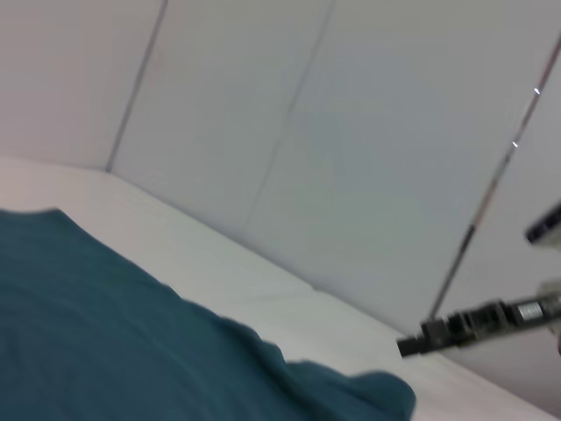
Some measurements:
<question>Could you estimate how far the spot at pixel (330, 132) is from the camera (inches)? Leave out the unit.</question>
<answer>38.5</answer>
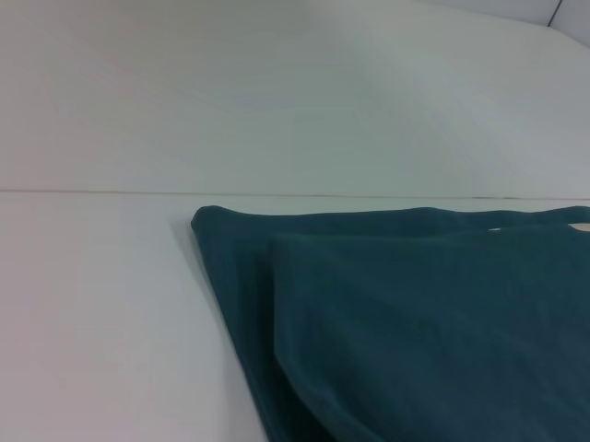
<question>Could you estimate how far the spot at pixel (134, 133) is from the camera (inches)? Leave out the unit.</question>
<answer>16.0</answer>
